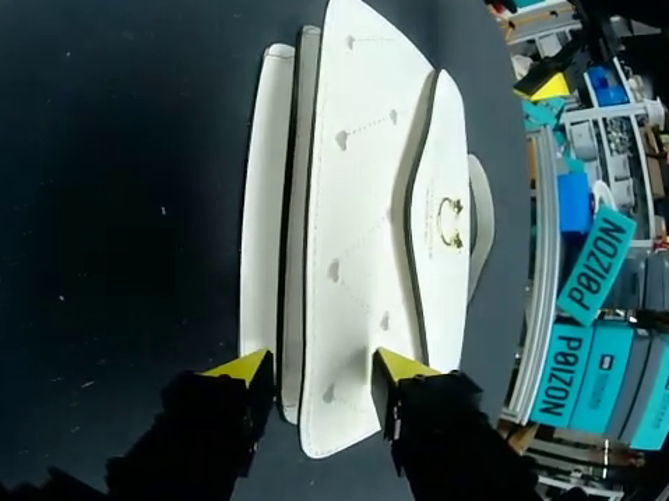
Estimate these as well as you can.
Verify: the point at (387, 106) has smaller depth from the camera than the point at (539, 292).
yes

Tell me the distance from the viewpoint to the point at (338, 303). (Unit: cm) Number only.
10.3

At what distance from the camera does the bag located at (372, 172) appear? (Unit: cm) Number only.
11.2

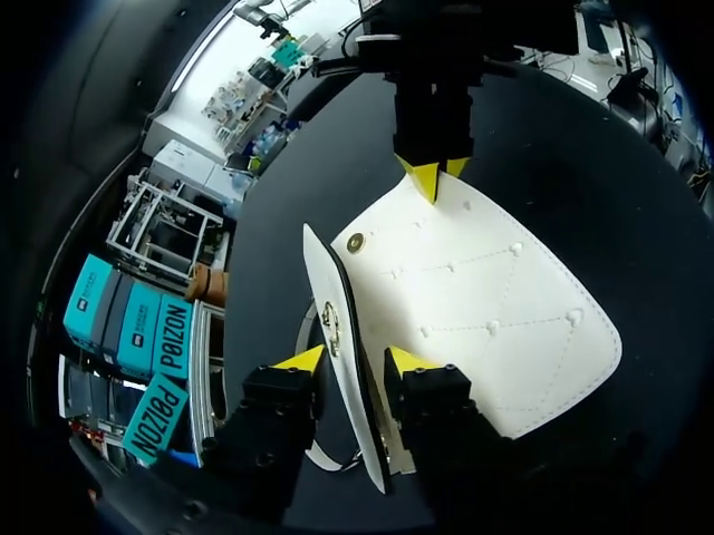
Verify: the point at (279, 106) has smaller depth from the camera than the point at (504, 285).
no

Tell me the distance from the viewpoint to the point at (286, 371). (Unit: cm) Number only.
8.8

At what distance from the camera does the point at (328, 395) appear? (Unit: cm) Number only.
19.9

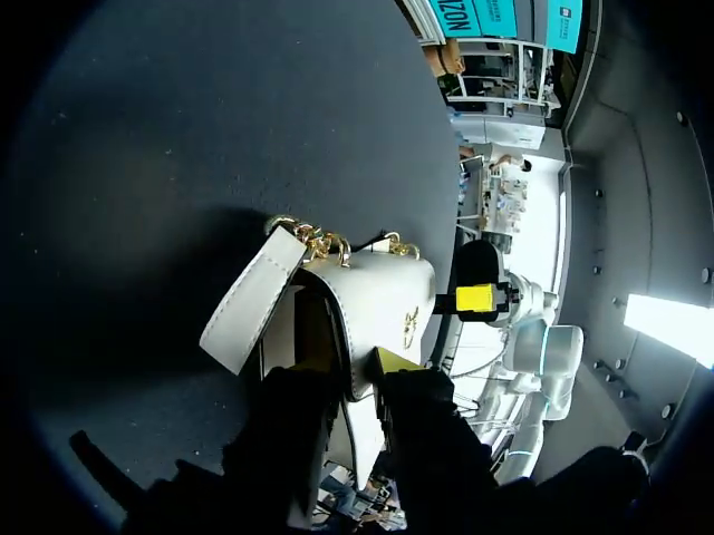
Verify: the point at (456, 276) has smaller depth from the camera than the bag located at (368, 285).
no

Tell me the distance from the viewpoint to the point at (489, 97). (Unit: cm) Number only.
243.4

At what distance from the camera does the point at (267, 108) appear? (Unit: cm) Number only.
9.6

